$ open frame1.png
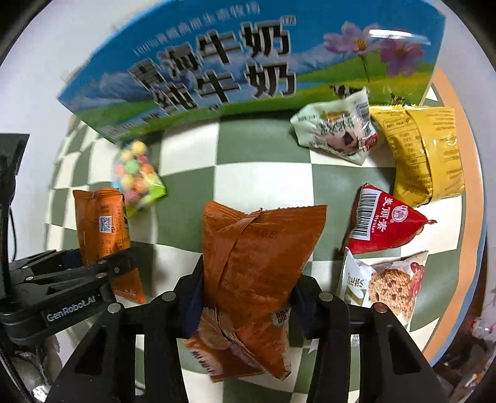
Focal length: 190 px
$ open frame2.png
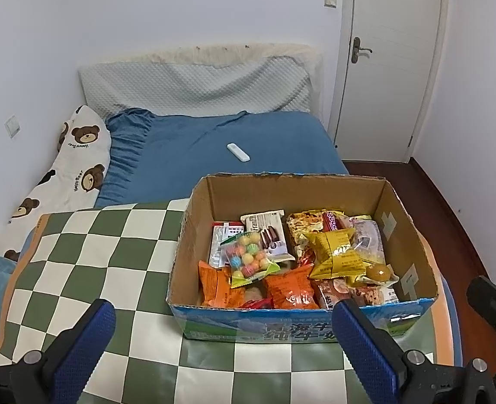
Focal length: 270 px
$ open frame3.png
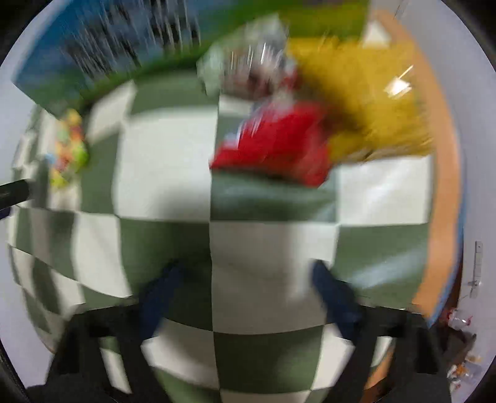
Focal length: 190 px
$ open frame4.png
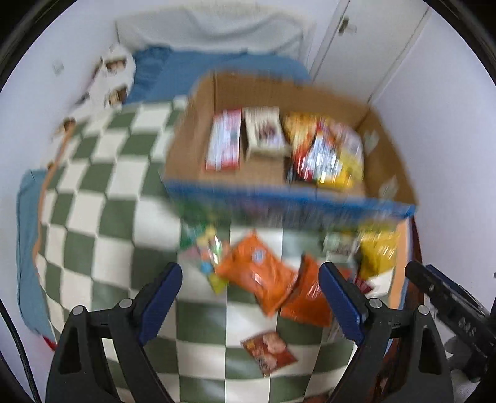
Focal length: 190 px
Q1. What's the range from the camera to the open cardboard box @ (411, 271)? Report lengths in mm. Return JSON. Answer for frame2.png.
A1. {"result_mm": 325}

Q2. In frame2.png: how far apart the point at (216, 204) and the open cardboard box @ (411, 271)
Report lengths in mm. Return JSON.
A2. {"result_mm": 345}

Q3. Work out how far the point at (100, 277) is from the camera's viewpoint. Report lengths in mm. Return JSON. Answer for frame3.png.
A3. {"result_mm": 123}

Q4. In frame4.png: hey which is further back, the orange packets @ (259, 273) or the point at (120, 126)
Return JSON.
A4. {"result": "point at (120, 126)"}

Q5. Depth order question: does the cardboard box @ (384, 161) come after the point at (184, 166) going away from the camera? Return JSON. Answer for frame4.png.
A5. {"result": true}

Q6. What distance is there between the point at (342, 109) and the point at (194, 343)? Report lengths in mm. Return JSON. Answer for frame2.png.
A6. {"result_mm": 1818}

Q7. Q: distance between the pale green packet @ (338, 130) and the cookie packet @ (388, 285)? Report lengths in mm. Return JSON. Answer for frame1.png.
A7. {"result_mm": 123}

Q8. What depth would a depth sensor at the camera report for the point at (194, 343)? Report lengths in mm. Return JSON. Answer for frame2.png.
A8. {"result_mm": 327}

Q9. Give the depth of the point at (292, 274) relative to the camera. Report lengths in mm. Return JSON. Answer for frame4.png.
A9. {"result_mm": 256}

